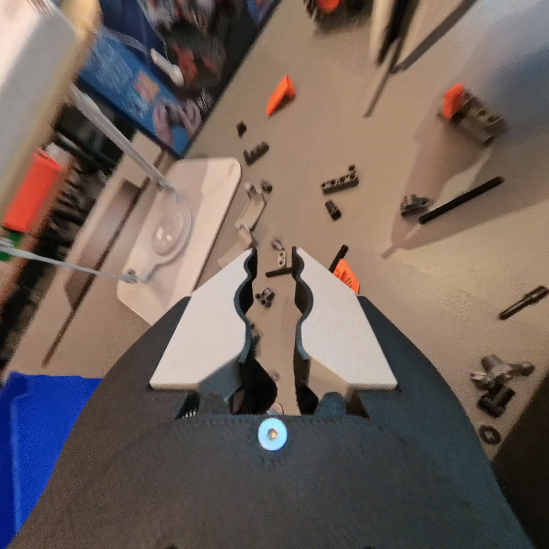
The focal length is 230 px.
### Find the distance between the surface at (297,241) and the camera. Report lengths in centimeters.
20.7

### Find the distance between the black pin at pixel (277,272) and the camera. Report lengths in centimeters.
20.3

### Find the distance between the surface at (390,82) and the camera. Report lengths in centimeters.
20.1

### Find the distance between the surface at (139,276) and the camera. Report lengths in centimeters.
30.8

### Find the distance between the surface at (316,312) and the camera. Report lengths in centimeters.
8.6

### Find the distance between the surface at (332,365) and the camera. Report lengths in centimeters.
6.7

